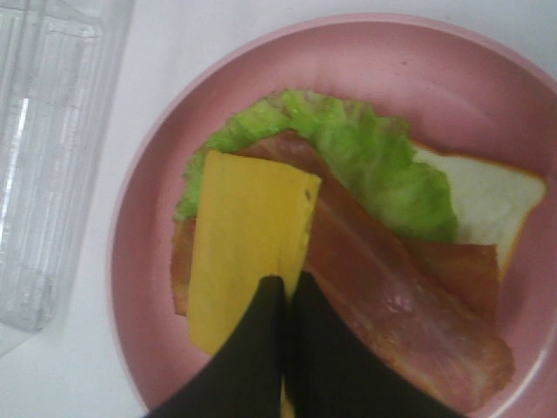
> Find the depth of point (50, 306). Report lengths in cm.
Estimated at 24.1 centimeters.
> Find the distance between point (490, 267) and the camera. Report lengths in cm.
Maybe 15.8 centimeters.
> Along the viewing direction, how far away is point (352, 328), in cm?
16.6 centimeters or so.
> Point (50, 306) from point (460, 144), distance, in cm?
22.5 centimeters
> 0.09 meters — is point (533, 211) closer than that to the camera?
No.
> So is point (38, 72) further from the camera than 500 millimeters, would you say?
No.
